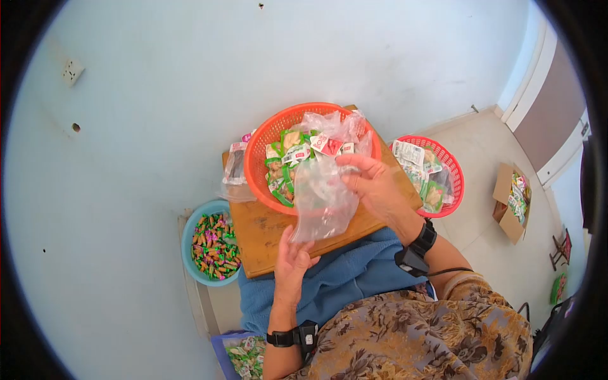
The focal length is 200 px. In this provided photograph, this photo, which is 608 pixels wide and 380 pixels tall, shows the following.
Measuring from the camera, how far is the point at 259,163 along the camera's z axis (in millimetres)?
617

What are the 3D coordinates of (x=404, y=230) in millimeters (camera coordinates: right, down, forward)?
(178, 77, 291)

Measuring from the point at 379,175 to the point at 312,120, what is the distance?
328 millimetres

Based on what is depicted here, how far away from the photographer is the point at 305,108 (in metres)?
0.635

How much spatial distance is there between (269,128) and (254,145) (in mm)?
85

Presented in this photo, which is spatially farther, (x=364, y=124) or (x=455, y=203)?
(x=455, y=203)

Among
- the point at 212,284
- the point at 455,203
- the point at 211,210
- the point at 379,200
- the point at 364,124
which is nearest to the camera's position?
the point at 379,200

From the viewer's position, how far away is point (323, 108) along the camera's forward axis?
2.055ft

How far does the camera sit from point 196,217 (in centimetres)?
107.2

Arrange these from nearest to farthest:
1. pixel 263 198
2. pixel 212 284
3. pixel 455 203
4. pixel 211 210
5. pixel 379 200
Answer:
pixel 379 200 < pixel 263 198 < pixel 455 203 < pixel 212 284 < pixel 211 210

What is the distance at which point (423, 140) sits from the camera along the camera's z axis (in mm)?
763

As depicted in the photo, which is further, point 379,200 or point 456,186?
point 456,186

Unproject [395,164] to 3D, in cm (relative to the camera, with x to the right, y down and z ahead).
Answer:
(33.1, -7.1, 61.8)

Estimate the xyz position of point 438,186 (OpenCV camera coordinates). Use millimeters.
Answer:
(558, 7, 644)

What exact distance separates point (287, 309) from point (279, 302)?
22 mm

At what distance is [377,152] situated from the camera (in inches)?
19.68

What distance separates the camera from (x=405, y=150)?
71.6cm

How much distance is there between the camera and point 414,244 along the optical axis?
286 millimetres

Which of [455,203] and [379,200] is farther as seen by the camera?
[455,203]

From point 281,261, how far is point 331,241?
0.242 meters

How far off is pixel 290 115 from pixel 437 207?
662mm

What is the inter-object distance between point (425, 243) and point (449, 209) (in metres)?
0.500

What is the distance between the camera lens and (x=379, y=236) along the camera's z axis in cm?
60.0
